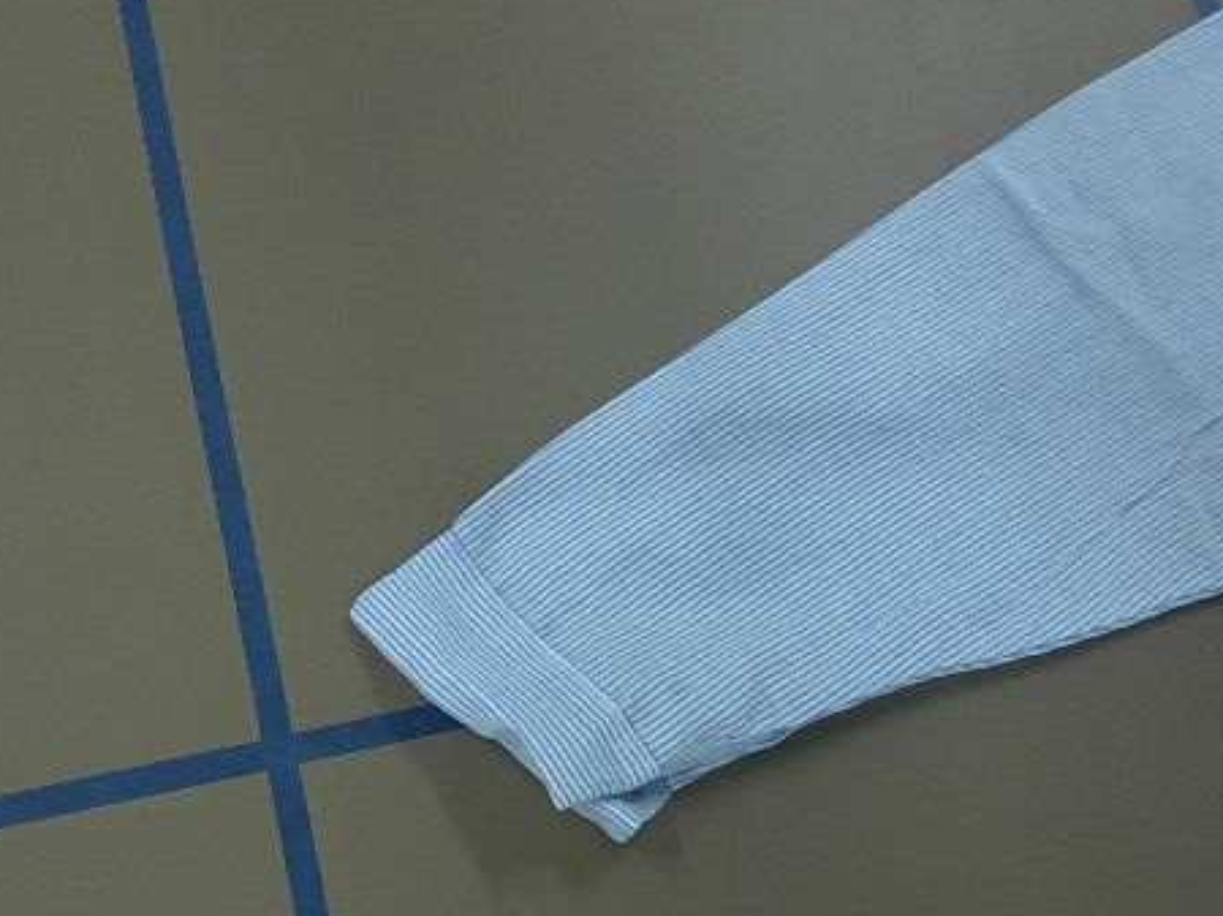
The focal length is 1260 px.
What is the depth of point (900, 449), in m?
0.432
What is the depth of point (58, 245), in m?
0.431
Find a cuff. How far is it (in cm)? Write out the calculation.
Pixel: (433, 618)
Endpoints: (395, 571), (643, 819)
Size in pixels = √((643 - 395)² + (819 - 571)²) = 351 px
Real size ≈ 11.1 cm
Depth = focal length · real size / size in pixels = 1260 · 11.1 / 351 = 39.8 cm
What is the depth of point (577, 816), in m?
0.400
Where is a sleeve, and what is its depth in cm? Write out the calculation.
Pixel: (1009, 433)
Endpoints: (814, 270), (1054, 646)
Size in pixels = √((1054 - 814)² + (646 - 270)²) = 446 px
Real size ≈ 15.2 cm
Depth = focal length · real size / size in pixels = 1260 · 15.2 / 446 = 42.9 cm
